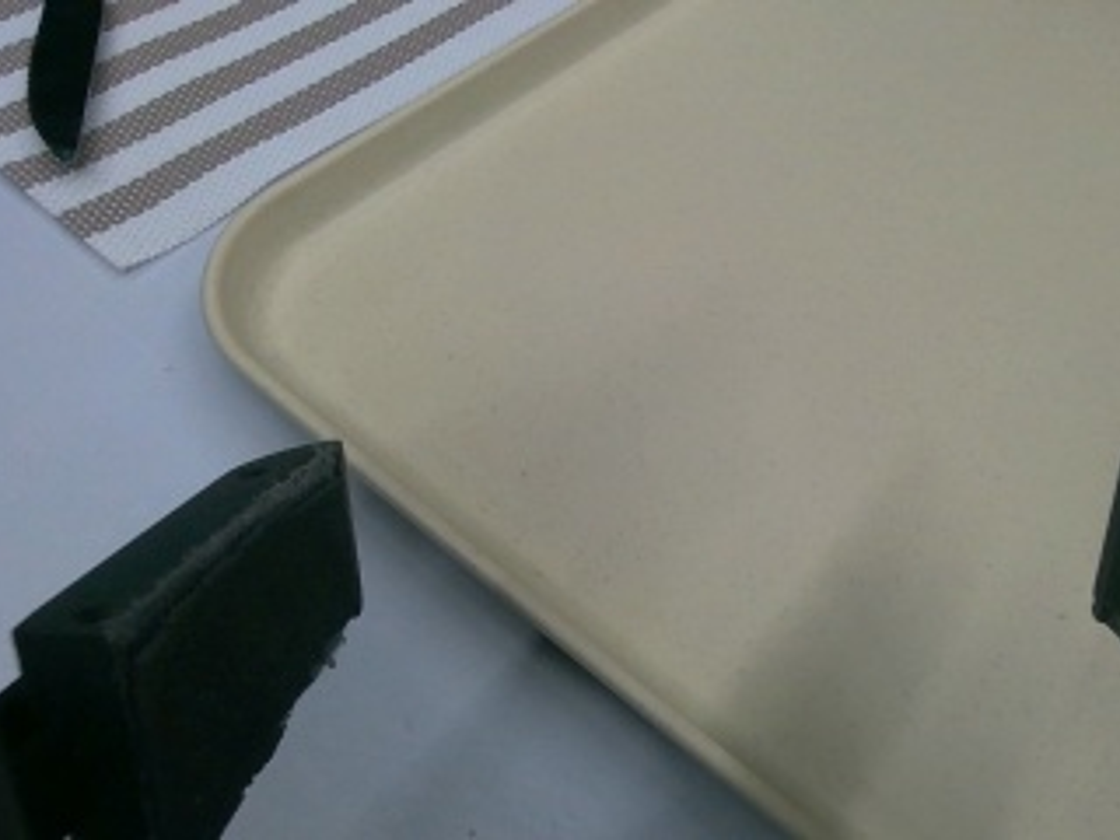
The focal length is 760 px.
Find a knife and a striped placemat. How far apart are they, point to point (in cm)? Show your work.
Knife: pixel (61, 57), depth ~ 19.1 cm
Striped placemat: pixel (239, 85), depth ~ 20.0 cm
Difference across the image ~ 4.0 cm
Depth difference = 20.0 - 19.1 = 0.9 cm
Total distance = sqrt(difference across the image**2 + depth difference**2) = sqrt(4.0**2 + 0.9**2) = 4.1 cm
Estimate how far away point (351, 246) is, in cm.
17.0
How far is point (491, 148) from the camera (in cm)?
19.1
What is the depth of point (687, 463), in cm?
15.0
